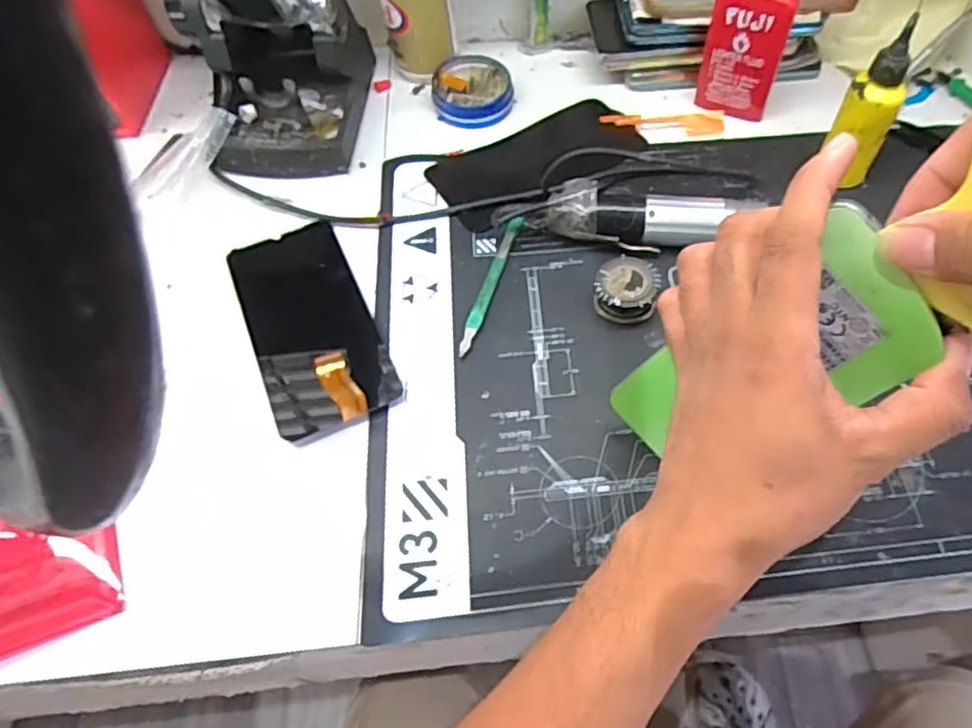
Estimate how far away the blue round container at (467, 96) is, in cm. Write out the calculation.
Edges: (431, 91), (514, 91)
True size parallel to the image plane ≈ 6.6 cm
Size in the image = 514 − 431 = 83 px
Focal length ≈ 660 px
Distance from the camera = focal length × true size ÷ size in the image = 660 × 6.6 ÷ 83 = 52.5 cm
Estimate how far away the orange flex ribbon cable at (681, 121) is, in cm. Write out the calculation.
Edges: (599, 122), (724, 120)
True size parallel to the image plane ≈ 9.8 cm
Size in the image = √((724 − 599)² + (122 − 120)²) = 125 px
Distance from the camera = focal length × true size ÷ size in the image = 660 × 9.8 ÷ 125 = 51.7 cm
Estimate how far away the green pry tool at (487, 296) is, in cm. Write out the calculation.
Edges: (520, 216), (460, 358)
True size parallel to the image plane ≈ 10.0 cm
Size in the image = √((520 − 460)² + (358 − 216)²) = 154 px
Distance from the camera = focal length × true size ÷ size in the image = 660 × 10.0 ÷ 154 = 42.9 cm
